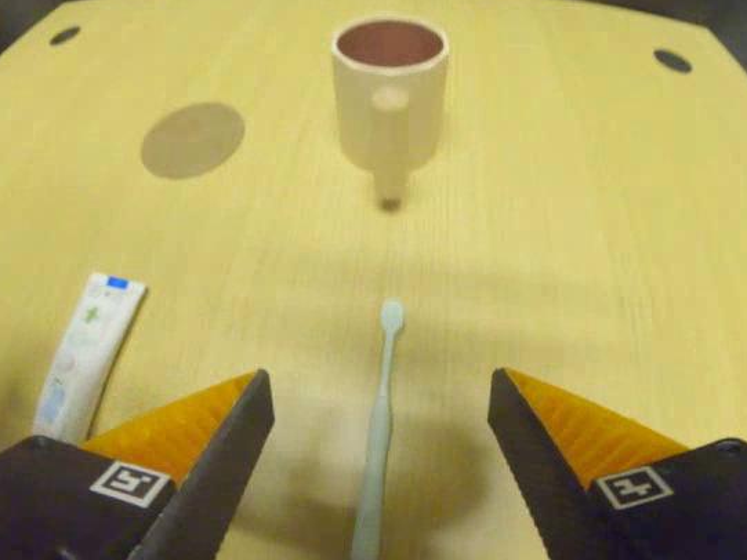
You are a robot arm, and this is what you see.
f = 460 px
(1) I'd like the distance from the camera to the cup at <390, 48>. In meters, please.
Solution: about 0.31 m
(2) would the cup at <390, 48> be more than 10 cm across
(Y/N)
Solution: N
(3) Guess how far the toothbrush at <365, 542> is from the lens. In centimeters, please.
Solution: about 17 cm
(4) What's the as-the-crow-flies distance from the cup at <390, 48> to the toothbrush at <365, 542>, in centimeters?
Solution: about 35 cm
